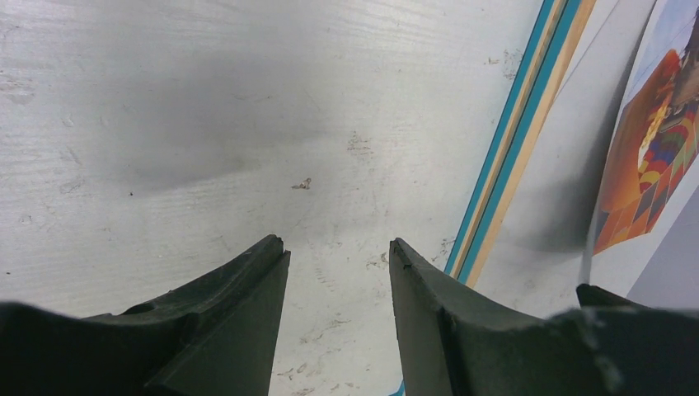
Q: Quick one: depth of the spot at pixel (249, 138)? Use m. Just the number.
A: 0.172
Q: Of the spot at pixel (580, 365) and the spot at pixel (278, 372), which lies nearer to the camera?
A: spot at pixel (580, 365)
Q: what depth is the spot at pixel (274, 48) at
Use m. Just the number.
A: 0.158
